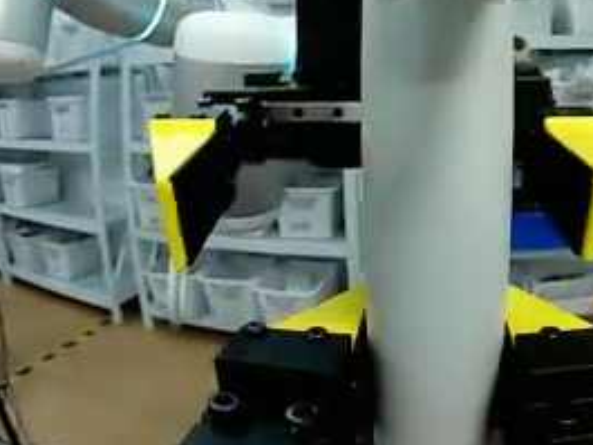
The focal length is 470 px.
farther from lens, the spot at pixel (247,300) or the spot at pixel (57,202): spot at pixel (57,202)
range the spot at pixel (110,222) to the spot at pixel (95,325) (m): 0.58
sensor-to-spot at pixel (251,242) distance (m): 2.14
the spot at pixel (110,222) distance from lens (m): 2.46
